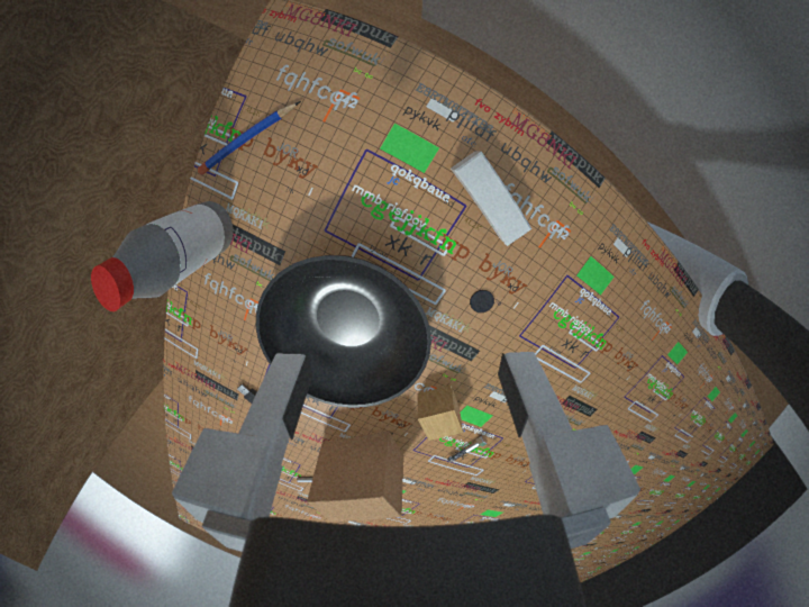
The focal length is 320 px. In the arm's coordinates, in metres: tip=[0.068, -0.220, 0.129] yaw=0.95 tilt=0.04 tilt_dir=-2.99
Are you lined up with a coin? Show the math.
Coin: at (481, 301)
Where the gripper would land: (409, 253)
Offset right in the image ≈ 0.062 m
Offset up in the image ≈ -0.042 m
Image right, in the arm's axes = (cos(yaw), sin(yaw)) = (cos(0.95), sin(0.95)) = (0.582, 0.813)
Image up, in the arm's axes = (-sin(yaw), cos(yaw)) = (-0.813, 0.582)
Move = offset right * image right + offset up * image up = 0.062 * (0.582, 0.813) + (-0.042) * (-0.813, 0.582) = (0.070, 0.026) m
Goal = tip + move = (0.068, -0.220) + (0.070, 0.026) = (0.138, -0.194) m
Distance to move = sqrt(0.070^2 + 0.026^2) = 0.075 m
Lined up (within 0.02 m)? 0.075 >= 0.02, so no
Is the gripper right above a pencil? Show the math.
Pencil: at (245, 137)
Where the gripper would land: (409, 253)
Offset right in the image ≈ -0.125 m
Offset up in the image ≈ 0.102 m
Image right, in the arm's axes = (cos(yaw), sin(yaw)) = (cos(0.95), sin(0.95)) = (0.582, 0.813)
Image up, in the arm's axes = (-sin(yaw), cos(yaw)) = (-0.813, 0.582)
Move = offset right * image right + offset up * image up = -0.125 * (0.582, 0.813) + 0.102 * (-0.813, 0.582) = (-0.156, -0.042) m
Goal = tip + move = (0.068, -0.220) + (-0.156, -0.042) = (-0.088, -0.262) m
Distance to move = sqrt((-0.156)^2 + (-0.042)^2) = 0.162 m
Lined up (within 0.02 m)? 0.162 >= 0.02, so no
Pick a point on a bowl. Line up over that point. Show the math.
Bowl: at (346, 328)
Where the gripper would land: (409, 253)
Offset right in the image ≈ -0.056 m
Offset up in the image ≈ -0.068 m
Image right, in the arm's axes = (cos(yaw), sin(yaw)) = (cos(0.95), sin(0.95)) = (0.582, 0.813)
Image up, in the arm's axes = (-sin(yaw), cos(yaw)) = (-0.813, 0.582)
Move = offset right * image right + offset up * image up = -0.056 * (0.582, 0.813) + (-0.068) * (-0.813, 0.582) = (0.023, -0.085) m
Goal = tip + move = (0.068, -0.220) + (0.023, -0.085) = (0.091, -0.305) m
Distance to move = sqrt(0.023^2 + (-0.085)^2) = 0.088 m
Already lined up (within 0.02 m)? 0.088 >= 0.02, so no
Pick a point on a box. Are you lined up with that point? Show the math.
Box: at (358, 479)
Where the gripper would land: (409, 253)
Offset right in the image ≈ -0.052 m
Offset up in the image ≈ -0.219 m
Image right, in the arm's axes = (cos(yaw), sin(yaw)) = (cos(0.95), sin(0.95)) = (0.582, 0.813)
Image up, in the arm's axes = (-sin(yaw), cos(yaw)) = (-0.813, 0.582)
Move = offset right * image right + offset up * image up = -0.052 * (0.582, 0.813) + (-0.219) * (-0.813, 0.582) = (0.148, -0.170) m
Goal = tip + move = (0.068, -0.220) + (0.148, -0.170) = (0.216, -0.390) m
Distance to move = sqrt(0.148^2 + (-0.170)^2) = 0.225 m
Lined up (within 0.02 m)? 0.225 >= 0.02, so no
